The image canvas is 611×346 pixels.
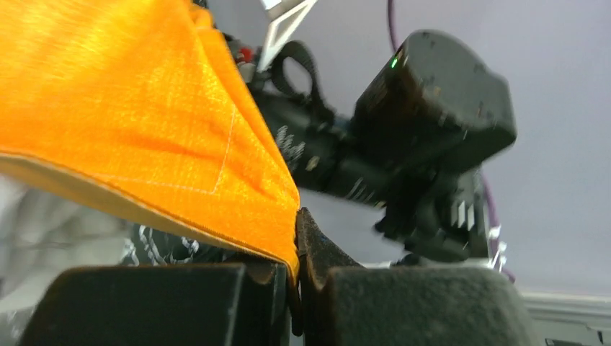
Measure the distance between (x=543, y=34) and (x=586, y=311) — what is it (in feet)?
1.734

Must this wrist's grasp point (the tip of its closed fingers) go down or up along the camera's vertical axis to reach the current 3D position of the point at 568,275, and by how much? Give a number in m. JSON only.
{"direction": "down", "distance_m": 0.174}

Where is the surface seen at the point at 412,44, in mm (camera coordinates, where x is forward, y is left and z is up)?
(139, -51, 59)

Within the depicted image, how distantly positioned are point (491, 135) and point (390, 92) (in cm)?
5.2

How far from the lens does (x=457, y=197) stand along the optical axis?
0.660 ft

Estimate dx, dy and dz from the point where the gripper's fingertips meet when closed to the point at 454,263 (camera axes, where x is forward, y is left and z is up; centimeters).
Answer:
(5.8, -10.6, -4.1)

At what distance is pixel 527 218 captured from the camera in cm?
57.5

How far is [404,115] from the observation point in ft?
0.465

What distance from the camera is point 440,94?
131mm

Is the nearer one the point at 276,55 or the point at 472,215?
the point at 276,55

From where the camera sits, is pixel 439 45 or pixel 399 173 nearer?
pixel 439 45

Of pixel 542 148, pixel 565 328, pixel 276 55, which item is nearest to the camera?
pixel 276 55

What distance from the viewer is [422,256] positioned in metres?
0.209

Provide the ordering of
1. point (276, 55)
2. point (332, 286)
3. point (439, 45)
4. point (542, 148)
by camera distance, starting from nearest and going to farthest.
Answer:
point (332, 286) < point (439, 45) < point (276, 55) < point (542, 148)

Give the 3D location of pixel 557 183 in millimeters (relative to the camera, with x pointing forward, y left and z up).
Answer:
(529, -443, -13)

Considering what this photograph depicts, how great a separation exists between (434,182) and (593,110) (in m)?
0.468

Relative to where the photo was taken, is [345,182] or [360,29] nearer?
[345,182]

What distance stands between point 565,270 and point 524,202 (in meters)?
0.167

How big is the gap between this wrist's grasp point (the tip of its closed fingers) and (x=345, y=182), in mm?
57

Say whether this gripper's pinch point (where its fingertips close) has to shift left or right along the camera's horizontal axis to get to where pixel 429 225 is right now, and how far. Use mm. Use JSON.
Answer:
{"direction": "right", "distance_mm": 84}

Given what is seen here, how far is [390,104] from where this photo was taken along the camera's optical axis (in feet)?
0.475

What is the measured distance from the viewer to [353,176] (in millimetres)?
193

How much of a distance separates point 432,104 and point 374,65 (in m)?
0.504

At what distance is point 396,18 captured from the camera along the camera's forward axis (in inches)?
21.38

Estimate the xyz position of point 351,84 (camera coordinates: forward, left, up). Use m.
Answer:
(0.625, -0.105, 0.184)

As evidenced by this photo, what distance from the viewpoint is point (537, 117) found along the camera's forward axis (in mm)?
500

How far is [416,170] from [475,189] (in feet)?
0.192
